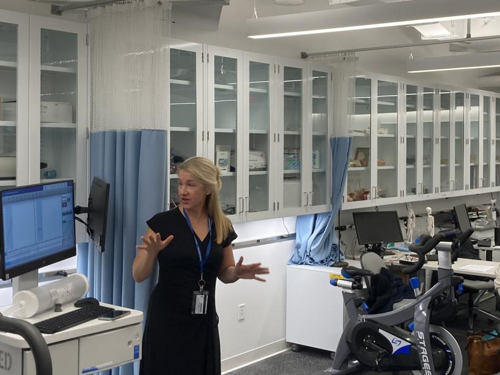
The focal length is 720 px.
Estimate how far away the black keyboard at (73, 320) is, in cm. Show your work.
Opposite edges: (39, 331), (110, 307)
Physical size ≈ 30.9 cm
Size in pixels = √((110 - 39)² + (331 - 307)²) = 75 px
Depth = focal length × physical size / size in pixels = 720 × 30.9 / 75 = 296.6 cm
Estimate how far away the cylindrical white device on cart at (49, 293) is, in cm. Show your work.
Opposite edges: (8, 310), (89, 283)
Physical size ≈ 36.7 cm
Size in pixels = √((89 - 8)² + (310 - 283)²) = 85 px
Depth = focal length × physical size / size in pixels = 720 × 36.7 / 85 = 310.9 cm
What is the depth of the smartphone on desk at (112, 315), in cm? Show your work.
Opposite edges: (98, 319), (129, 310)
Physical size ≈ 13.7 cm
Size in pixels = √((129 - 98)² + (319 - 310)²) = 32 px
Depth = focal length × physical size / size in pixels = 720 × 13.7 / 32 = 308.2 cm
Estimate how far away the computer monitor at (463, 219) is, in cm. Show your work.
Opposite edges: (459, 204), (466, 230)
Physical size ≈ 29.3 cm
Size in pixels = √((466 - 459)² + (230 - 204)²) = 27 px
Depth = focal length × physical size / size in pixels = 720 × 29.3 / 27 = 781.3 cm
